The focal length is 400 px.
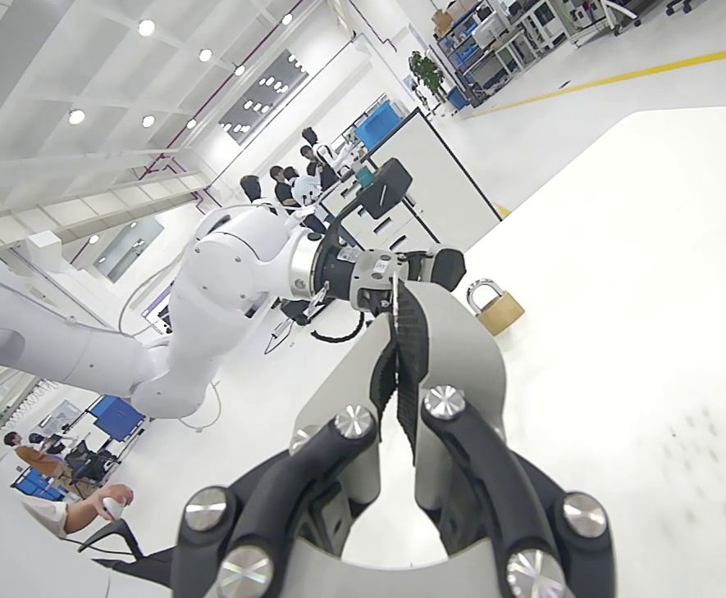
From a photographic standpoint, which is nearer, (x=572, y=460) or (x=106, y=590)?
(x=572, y=460)

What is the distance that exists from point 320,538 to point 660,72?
10.953 feet

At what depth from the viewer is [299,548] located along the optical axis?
0.063 meters

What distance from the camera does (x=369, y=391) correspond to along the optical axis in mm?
98

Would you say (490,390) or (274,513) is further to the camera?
(490,390)

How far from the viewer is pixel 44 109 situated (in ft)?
12.465

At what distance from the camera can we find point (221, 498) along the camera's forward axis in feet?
0.239

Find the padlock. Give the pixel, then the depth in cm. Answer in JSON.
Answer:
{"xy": [497, 307], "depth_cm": 41.7}

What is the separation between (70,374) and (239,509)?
0.592m

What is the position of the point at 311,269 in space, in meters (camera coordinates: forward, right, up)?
(0.404, -0.051, 0.031)

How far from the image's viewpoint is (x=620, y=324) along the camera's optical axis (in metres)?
0.301

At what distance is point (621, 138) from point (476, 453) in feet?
2.075

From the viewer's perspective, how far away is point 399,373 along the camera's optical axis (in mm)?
120

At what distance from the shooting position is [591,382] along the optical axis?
0.921 ft

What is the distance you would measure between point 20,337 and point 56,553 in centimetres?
28.2

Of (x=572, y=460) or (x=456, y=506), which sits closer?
(x=456, y=506)

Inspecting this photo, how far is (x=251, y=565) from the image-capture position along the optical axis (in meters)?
0.057

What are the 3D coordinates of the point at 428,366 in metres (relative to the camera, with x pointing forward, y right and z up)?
(0.099, 0.017, -0.017)
